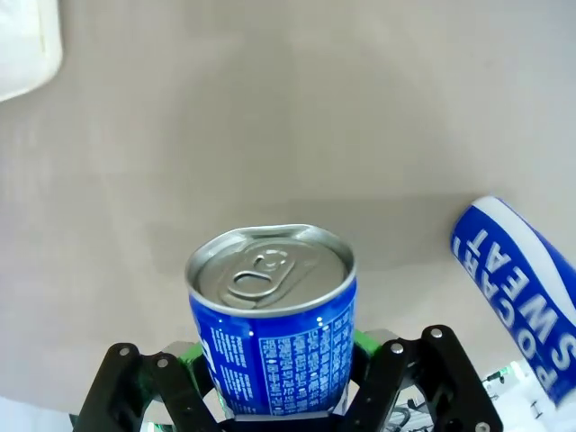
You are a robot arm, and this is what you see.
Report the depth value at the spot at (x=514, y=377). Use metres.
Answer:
0.496 meters
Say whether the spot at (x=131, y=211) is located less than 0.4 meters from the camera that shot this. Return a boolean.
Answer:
true
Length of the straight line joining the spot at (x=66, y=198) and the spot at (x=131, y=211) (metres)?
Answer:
0.043 meters
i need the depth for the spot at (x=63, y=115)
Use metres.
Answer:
0.132 meters
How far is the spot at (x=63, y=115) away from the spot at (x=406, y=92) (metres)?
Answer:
0.178 meters
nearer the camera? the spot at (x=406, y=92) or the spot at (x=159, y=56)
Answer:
the spot at (x=159, y=56)
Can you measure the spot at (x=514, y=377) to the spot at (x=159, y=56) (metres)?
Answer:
0.753 meters
